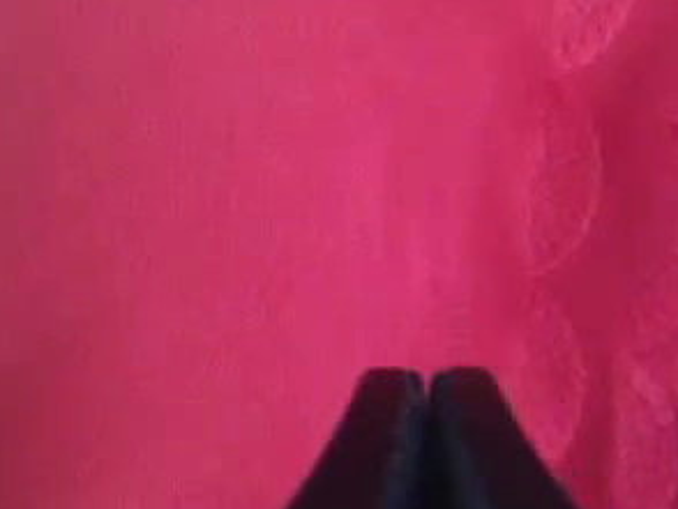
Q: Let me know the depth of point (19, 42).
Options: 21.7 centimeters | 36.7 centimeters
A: 21.7 centimeters
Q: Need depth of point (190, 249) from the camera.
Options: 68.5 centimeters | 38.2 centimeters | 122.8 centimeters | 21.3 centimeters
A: 21.3 centimeters
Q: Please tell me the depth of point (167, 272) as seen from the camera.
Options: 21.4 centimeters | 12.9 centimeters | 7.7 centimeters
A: 21.4 centimeters
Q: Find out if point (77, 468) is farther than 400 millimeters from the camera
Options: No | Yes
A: No
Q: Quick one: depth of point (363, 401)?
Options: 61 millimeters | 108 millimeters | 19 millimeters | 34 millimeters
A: 108 millimeters
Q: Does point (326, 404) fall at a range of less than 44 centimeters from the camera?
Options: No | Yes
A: Yes
